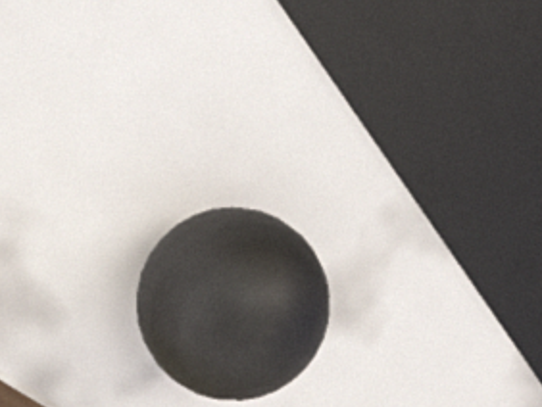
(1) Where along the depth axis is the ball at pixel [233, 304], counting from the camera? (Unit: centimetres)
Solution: 10.1
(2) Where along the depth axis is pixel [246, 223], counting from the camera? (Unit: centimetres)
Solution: 10.7
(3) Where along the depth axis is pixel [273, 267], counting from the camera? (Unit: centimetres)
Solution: 10.4
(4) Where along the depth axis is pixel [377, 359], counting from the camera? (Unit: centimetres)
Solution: 14.2
